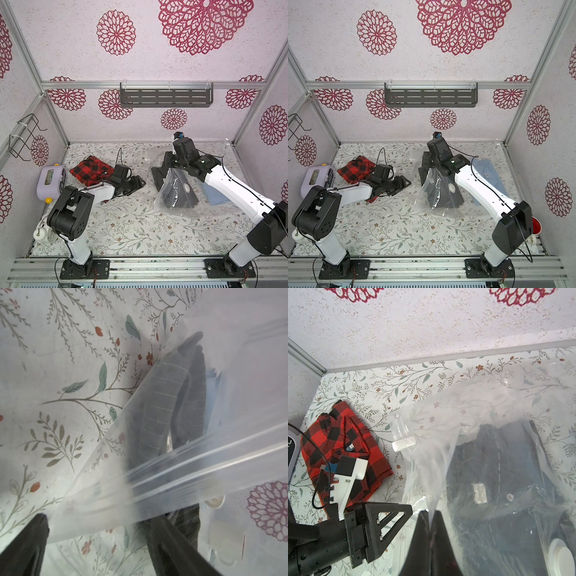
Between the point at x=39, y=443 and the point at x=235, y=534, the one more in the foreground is the point at x=39, y=443.
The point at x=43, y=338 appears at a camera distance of 0.099 m.
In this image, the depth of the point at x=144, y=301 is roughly 0.192 m.
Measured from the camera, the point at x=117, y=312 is 0.157 m away.
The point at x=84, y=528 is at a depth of 0.135 m.
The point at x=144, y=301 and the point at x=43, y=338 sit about 0.140 m from each other.
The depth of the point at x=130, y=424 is 0.182 m.
